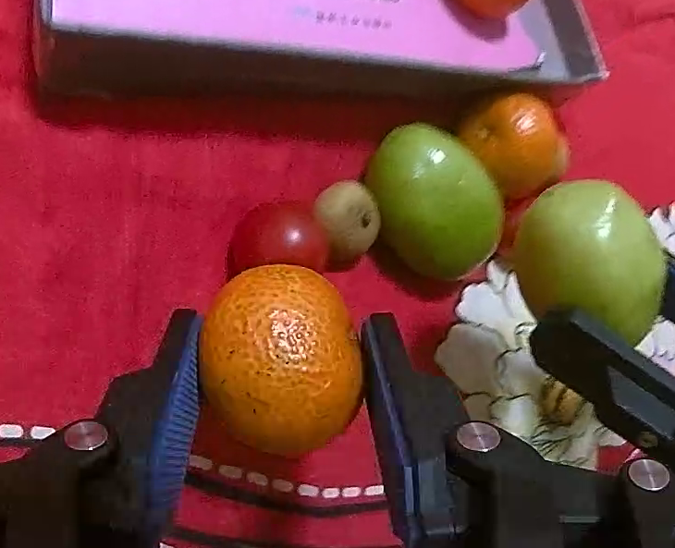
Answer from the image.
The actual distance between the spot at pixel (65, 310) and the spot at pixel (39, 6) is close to 79 mm.
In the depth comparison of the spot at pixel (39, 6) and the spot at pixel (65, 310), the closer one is the spot at pixel (39, 6).
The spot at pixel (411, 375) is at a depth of 101 mm.
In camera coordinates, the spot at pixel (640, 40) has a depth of 316 mm.
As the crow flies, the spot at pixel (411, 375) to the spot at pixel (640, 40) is 330 mm.
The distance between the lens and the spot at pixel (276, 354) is 103 mm.
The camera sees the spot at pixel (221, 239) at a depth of 164 mm.
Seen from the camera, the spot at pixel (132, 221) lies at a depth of 150 mm.
